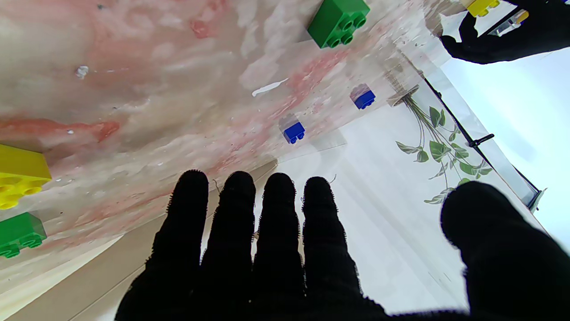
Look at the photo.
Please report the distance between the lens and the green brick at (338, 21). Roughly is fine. The camera is 0.17 meters from the green brick at (338, 21).
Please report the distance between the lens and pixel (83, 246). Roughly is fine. The camera is 0.36 meters from pixel (83, 246).
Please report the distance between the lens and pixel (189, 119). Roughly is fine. The camera is 0.21 meters from pixel (189, 119).
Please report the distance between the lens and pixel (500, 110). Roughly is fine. The camera is 1.15 meters from pixel (500, 110).
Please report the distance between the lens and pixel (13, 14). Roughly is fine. The camera is 0.08 meters from pixel (13, 14).
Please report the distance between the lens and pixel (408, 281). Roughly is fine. The camera is 0.62 meters from pixel (408, 281).
